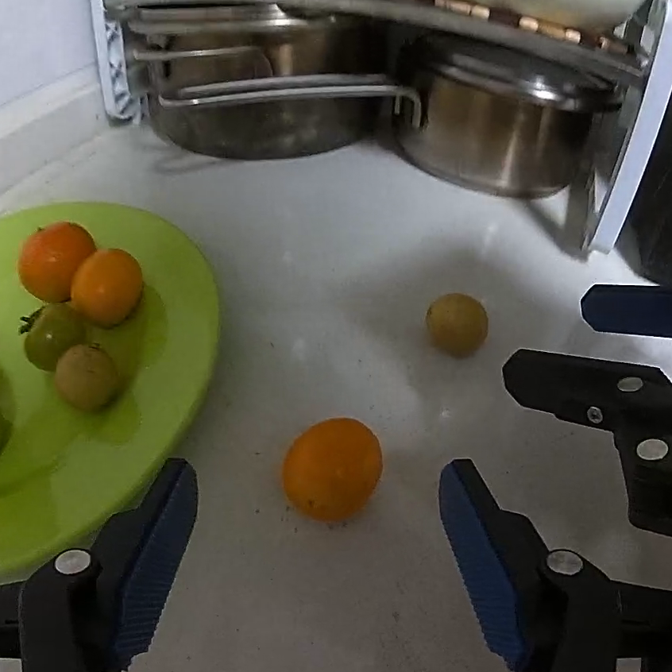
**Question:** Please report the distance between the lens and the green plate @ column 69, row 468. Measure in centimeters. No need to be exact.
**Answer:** 16

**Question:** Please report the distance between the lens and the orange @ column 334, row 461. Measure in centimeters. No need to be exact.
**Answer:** 15

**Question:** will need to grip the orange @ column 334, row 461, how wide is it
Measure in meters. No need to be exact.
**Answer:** 0.03

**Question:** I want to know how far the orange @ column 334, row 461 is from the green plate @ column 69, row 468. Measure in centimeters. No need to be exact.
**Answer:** 10

